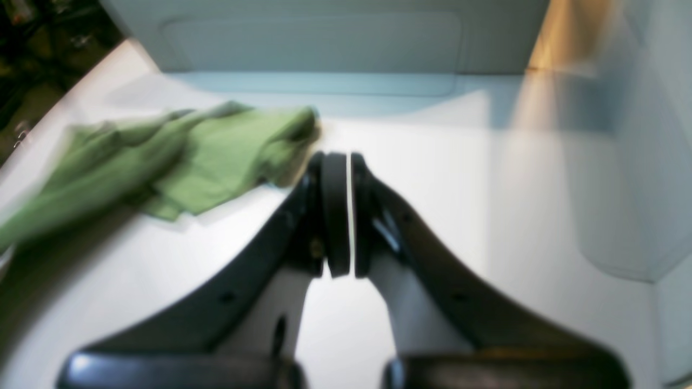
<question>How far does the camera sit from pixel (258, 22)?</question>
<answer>468 mm.</answer>
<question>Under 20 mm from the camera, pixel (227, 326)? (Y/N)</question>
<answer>N.</answer>
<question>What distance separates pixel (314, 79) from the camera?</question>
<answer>518 mm.</answer>
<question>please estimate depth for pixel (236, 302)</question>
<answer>57 mm.</answer>
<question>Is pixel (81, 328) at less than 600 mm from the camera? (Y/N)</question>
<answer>Y.</answer>
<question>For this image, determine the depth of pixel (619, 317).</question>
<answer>253 mm.</answer>
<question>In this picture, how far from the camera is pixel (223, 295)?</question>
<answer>59 mm.</answer>
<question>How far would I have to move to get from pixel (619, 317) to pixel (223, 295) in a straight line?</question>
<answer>336 mm.</answer>
